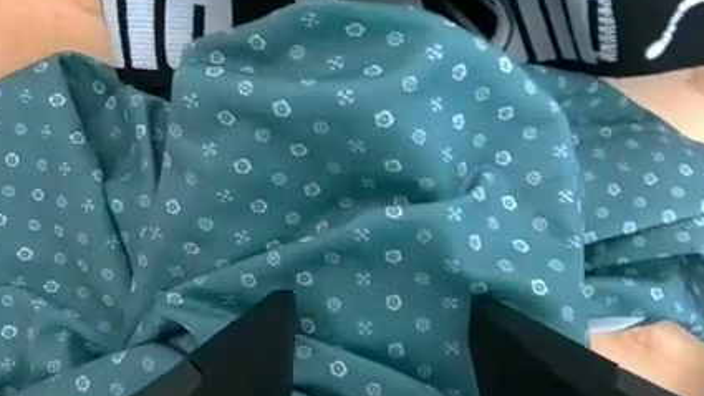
(1) I want to know how far the point at (188, 378) is from the camera.
Solution: 0.066 m from the camera.
(2) From this vantage point, how far off is the teal dotted cloth seen at (298, 188)? If it isn't there, say missing.
Solution: Approximately 0.109 m.
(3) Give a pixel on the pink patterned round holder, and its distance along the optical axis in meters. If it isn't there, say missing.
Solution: missing
(4) From the camera's point of view, which is nearer: the point at (539, 375) or the point at (42, 310)?
Solution: The point at (539, 375), it seems.
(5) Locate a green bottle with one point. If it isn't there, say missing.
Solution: missing
